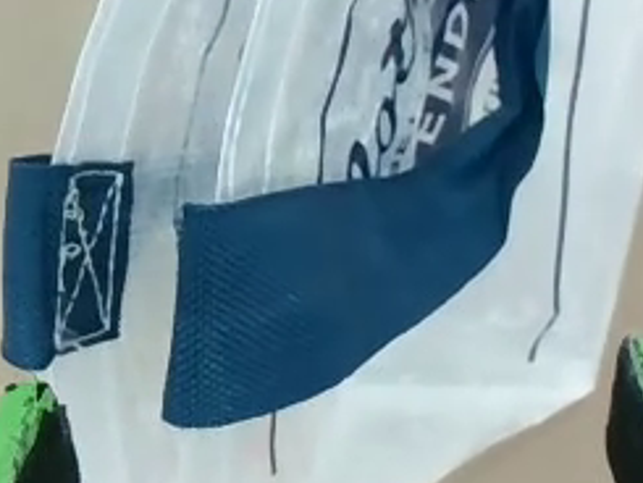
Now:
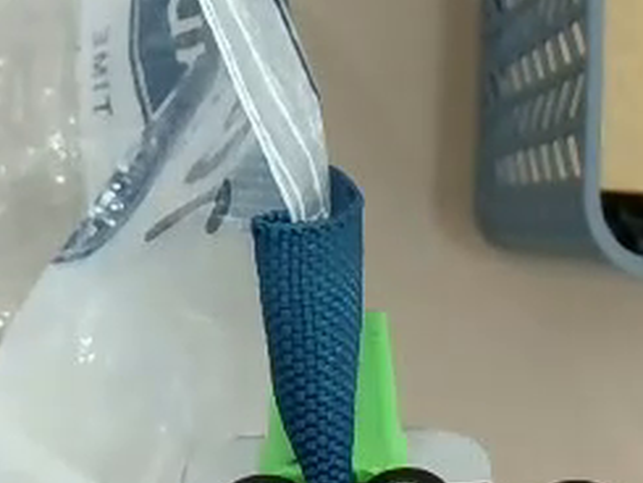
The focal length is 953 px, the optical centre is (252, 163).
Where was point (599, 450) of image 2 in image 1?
out of view
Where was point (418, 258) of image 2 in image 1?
out of view
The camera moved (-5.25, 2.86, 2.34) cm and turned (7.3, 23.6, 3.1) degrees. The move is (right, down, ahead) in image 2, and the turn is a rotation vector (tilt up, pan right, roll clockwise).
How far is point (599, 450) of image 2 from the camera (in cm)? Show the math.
In image 1: out of view, so can't triangulate
Depth ≈ 36.8 cm
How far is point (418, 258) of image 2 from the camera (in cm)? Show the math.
In image 1: out of view, so can't triangulate
Depth ≈ 37.2 cm
